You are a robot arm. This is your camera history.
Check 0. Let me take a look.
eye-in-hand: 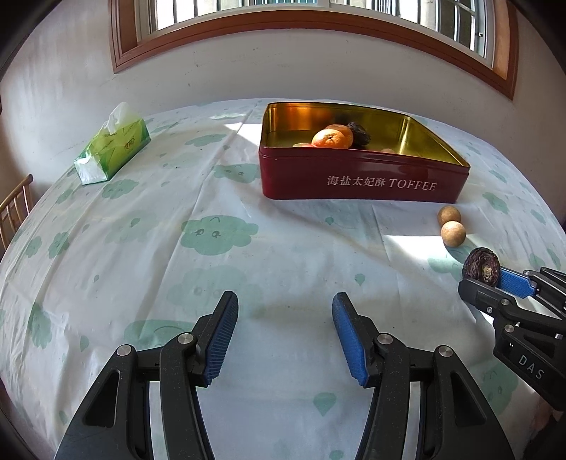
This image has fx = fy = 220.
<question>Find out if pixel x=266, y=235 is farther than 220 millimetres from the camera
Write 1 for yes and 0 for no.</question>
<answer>0</answer>
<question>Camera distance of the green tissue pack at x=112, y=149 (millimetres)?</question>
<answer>The depth is 242 millimetres.</answer>
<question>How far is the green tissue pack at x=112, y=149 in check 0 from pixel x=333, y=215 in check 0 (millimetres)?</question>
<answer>I'd say 343 millimetres.</answer>
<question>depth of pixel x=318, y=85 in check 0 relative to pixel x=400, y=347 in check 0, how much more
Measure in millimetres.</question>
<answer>462 millimetres behind.</answer>
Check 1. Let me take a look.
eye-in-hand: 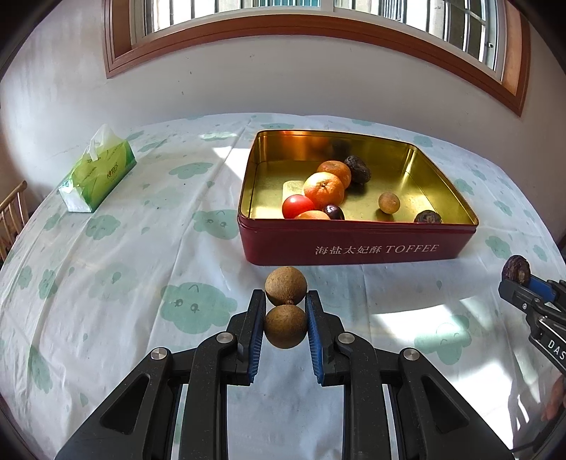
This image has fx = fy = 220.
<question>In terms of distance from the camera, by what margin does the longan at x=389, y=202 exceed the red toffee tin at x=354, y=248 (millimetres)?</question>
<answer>Close to 47 millimetres.</answer>
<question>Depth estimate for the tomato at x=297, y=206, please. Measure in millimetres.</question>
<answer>It's roughly 197 millimetres from the lens.</answer>
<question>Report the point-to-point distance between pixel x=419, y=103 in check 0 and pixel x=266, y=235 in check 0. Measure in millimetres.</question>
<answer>Roughly 720 millimetres in a straight line.</answer>
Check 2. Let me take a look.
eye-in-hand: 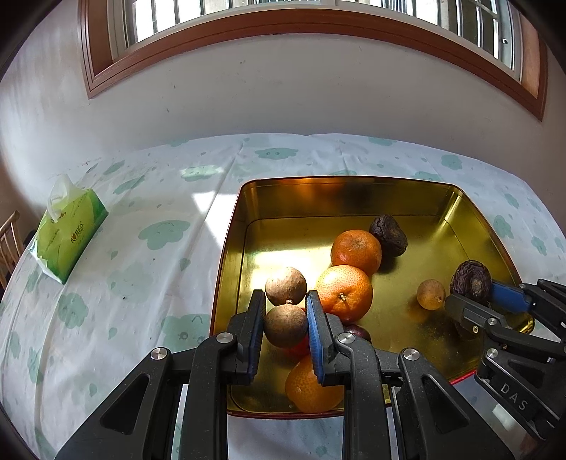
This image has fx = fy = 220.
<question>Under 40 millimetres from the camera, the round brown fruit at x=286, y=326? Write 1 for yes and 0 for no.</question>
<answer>0</answer>
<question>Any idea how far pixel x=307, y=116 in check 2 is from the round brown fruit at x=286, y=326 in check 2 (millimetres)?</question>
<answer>Looks like 500 millimetres.</answer>
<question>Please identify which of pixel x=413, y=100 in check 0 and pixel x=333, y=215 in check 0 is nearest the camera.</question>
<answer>pixel x=333, y=215 in check 0</answer>
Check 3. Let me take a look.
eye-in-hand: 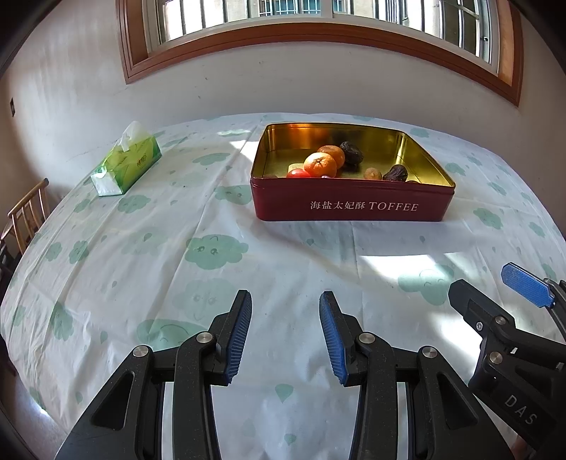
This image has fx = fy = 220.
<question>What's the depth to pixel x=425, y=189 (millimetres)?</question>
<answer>About 191 millimetres from the camera.</answer>
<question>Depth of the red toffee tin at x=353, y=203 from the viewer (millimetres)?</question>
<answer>210 millimetres, roughly.</answer>
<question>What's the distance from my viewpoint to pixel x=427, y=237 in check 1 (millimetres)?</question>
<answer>161 millimetres.</answer>
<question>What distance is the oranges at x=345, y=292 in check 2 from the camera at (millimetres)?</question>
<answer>I'd say 127 millimetres.</answer>
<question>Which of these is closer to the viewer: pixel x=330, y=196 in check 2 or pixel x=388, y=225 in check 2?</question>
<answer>I'd say pixel x=388, y=225 in check 2.</answer>
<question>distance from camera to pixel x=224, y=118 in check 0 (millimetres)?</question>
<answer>385 millimetres or so.</answer>
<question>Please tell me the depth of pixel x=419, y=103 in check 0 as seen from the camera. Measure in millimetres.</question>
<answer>It's roughly 508 millimetres from the lens.</answer>
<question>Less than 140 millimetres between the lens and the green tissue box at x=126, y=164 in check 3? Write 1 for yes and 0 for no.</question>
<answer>0</answer>
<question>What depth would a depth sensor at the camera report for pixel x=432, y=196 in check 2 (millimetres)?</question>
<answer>I'd say 196 millimetres.</answer>
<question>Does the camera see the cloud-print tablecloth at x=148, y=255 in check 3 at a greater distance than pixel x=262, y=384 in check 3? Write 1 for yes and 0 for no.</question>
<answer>1</answer>
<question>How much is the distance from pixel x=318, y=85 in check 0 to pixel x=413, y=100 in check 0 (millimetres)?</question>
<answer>317 millimetres</answer>
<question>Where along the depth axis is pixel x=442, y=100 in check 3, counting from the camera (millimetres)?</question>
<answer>Approximately 463 millimetres.</answer>
